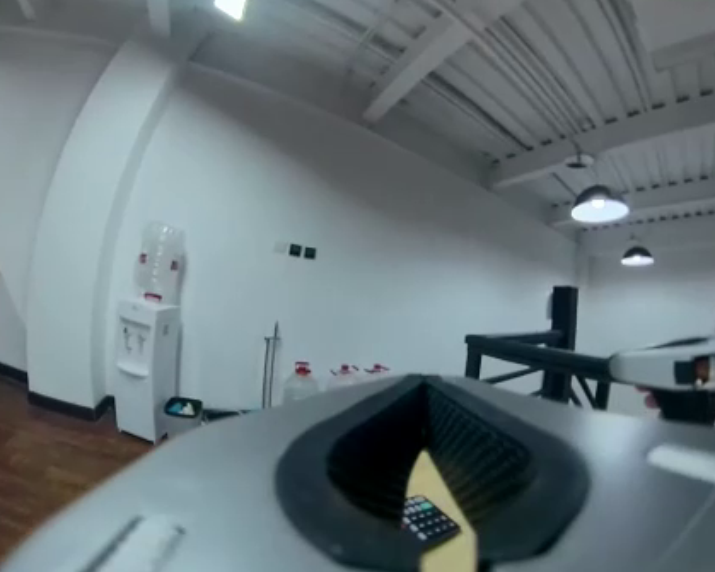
| shallower of pixel 371,229 and pixel 548,280 | pixel 371,229 |
| distance pixel 548,280 to pixel 371,229 | 2.79 metres |
| nearest pick (pixel 642,202, pixel 256,202) | pixel 256,202 |
